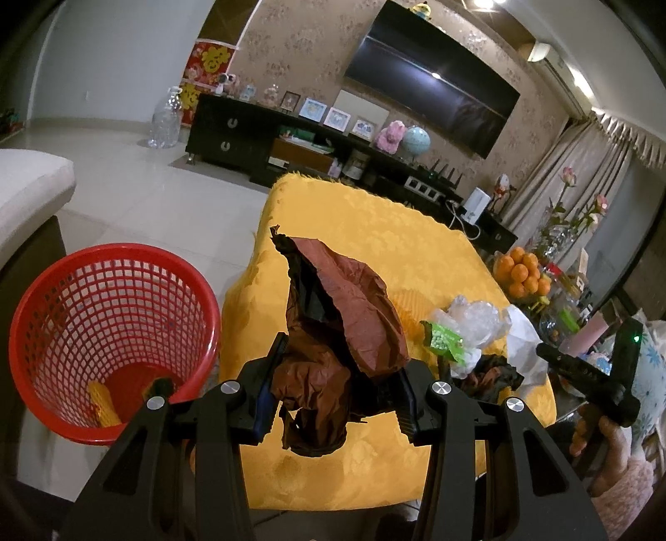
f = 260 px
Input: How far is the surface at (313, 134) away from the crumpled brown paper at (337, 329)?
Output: about 58.1 inches
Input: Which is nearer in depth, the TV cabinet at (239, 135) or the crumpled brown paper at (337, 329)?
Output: the crumpled brown paper
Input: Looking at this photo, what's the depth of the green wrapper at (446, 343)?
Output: about 10.2 inches
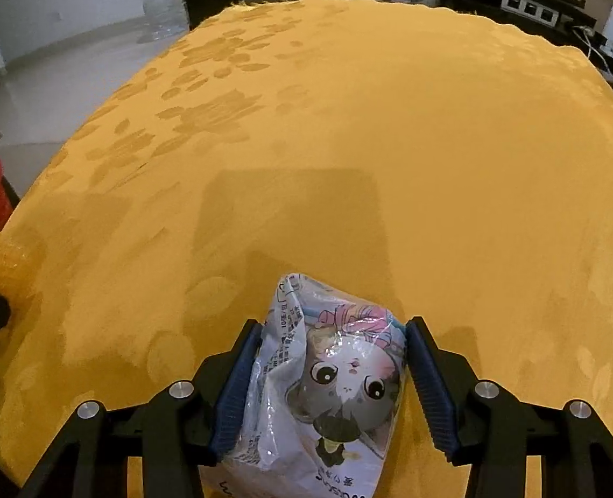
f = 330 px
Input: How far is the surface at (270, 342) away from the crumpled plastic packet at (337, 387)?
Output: about 0.9 inches
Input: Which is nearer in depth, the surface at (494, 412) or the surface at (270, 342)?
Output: the surface at (494, 412)
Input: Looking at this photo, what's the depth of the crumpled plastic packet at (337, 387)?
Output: about 3.3 inches
